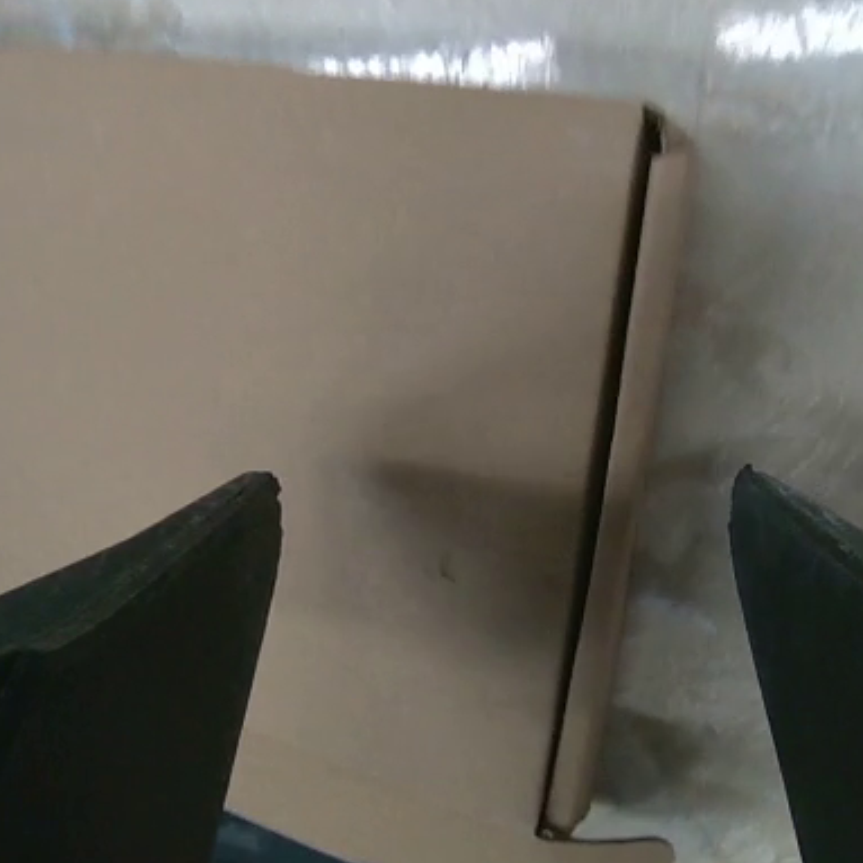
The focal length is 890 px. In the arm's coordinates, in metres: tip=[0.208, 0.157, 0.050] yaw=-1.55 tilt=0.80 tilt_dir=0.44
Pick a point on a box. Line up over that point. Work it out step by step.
Box: pixel (127, 280)
Spot straight below the gripper: (511, 482)
Offset right in the image: about -0.082 m
Offset up in the image: about 0.034 m
Image right, in the arm's axes = (cos(yaw), sin(yaw)) = (cos(-1.55), sin(-1.55)) = (0.021, -1.000)
Image up, in the arm's axes = (-sin(yaw), cos(yaw)) = (1.000, 0.021)
Move = offset right * image right + offset up * image up = -0.082 * (0.021, -1.000) + 0.034 * (1.000, 0.021) = (0.032, 0.083) m
Goal = tip + move = (0.208, 0.157) + (0.032, 0.083) = (0.240, 0.240) m
Distance to move = sqrt(0.032^2 + 0.083^2) = 0.089 m
Lined up to begin with (within 0.02 m)? 0.089 >= 0.02, so no
